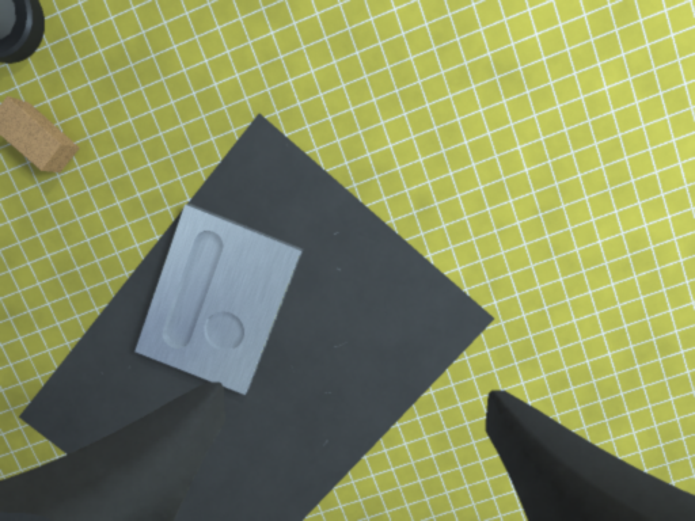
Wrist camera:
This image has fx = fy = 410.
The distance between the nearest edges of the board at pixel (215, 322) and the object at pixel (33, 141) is 14.0cm.
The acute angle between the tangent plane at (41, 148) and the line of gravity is 90 deg.
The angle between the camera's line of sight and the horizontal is 82 deg.
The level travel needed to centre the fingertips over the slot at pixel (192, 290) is 19.2cm.
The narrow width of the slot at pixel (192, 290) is 3.3cm.
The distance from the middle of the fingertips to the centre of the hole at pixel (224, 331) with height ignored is 17.6cm.
